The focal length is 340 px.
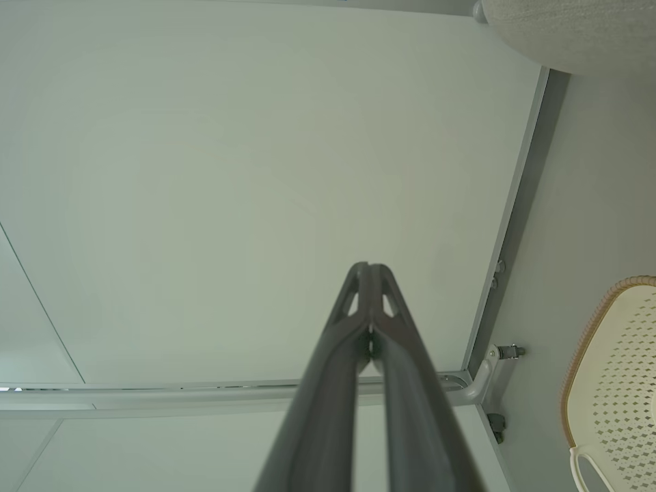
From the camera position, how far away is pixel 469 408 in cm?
90.0

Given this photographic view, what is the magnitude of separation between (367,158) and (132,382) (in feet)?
3.14

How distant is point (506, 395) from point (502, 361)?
0.303ft

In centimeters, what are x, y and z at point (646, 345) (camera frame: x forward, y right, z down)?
(40.6, 43.1, 13.6)

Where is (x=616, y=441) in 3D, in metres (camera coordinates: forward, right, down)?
(0.430, 0.412, 0.281)

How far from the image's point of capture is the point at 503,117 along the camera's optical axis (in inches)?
26.26

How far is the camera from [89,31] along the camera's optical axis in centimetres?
60.9

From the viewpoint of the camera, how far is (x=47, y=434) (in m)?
0.86

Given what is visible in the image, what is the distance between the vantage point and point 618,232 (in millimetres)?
524

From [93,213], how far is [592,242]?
1037mm

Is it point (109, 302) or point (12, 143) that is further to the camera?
point (109, 302)

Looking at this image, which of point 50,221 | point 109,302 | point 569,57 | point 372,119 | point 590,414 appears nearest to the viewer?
point 569,57

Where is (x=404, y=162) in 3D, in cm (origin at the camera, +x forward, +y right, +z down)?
(71.8, 16.7, -18.3)

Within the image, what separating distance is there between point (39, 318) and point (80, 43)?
695 mm

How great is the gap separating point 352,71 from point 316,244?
0.39 meters

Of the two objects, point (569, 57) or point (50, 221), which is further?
point (50, 221)

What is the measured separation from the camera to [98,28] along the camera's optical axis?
60.6 cm

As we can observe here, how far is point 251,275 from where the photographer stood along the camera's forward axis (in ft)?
2.82

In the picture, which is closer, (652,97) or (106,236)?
(652,97)

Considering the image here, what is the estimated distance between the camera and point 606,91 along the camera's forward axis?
54.2 cm

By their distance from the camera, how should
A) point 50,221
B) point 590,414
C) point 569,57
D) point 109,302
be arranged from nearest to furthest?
point 569,57
point 590,414
point 50,221
point 109,302

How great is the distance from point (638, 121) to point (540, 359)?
1.771 feet

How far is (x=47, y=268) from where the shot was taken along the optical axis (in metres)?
0.84
